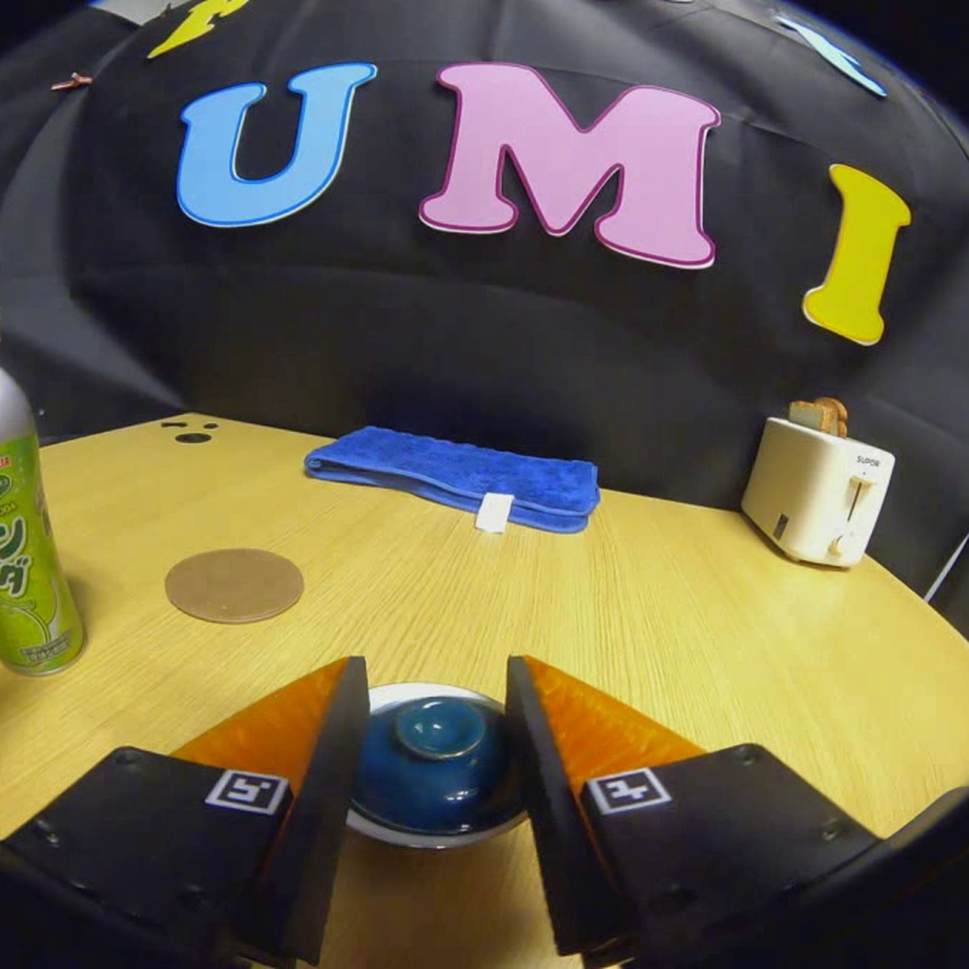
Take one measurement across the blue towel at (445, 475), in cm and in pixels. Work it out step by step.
Physical span ≈ 38.1 cm
Edges: (309, 453), (597, 501)
Apparent span = sqrt((597 - 309)^2 + (501 - 453)^2) = 292 px
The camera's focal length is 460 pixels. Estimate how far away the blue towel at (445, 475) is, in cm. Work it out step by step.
Distance from the camera = focal length * physical span / apparent span = 460 * 38.1 / 292 = 60.0 cm
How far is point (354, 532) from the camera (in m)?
0.430
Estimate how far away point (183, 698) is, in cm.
17.6
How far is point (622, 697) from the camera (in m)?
0.223
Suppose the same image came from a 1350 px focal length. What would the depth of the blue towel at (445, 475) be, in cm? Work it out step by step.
Distance from the camera = focal length * physical span / apparent span = 1350 * 38.1 / 292 = 176.1 cm
